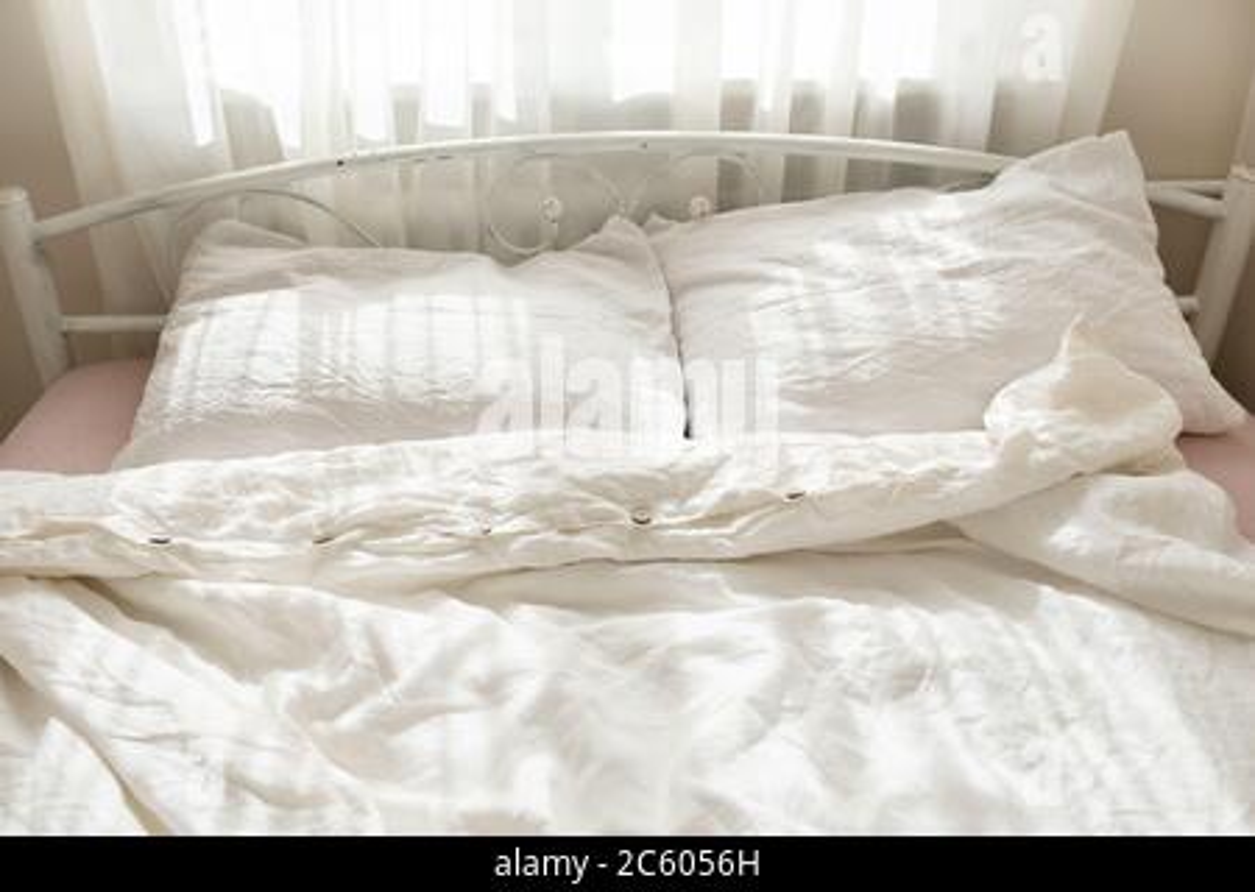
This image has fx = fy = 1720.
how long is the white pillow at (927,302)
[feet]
2.1 ft
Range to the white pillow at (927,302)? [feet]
7.4 ft
